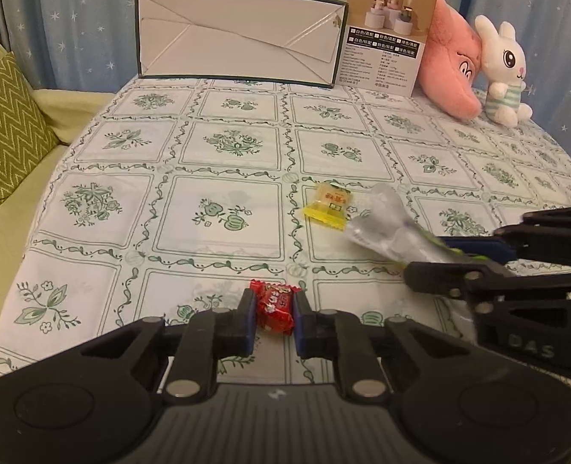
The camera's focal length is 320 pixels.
* **range offset the printed carton @ 383,52 behind the small yellow snack packet @ 328,205:** 17 cm
* **sensor-to-pink plush @ 455,74 distance:** 40 cm
* **dist the printed carton @ 383,52 to the small yellow snack packet @ 328,205:** 31 cm
* **the white bunny @ 502,74 camera distance:** 39 cm
* **the pouch @ 387,231 vs the small red candy @ 275,308 farther:** the pouch
* **the white open box @ 238,47 distance to camera:** 36 cm
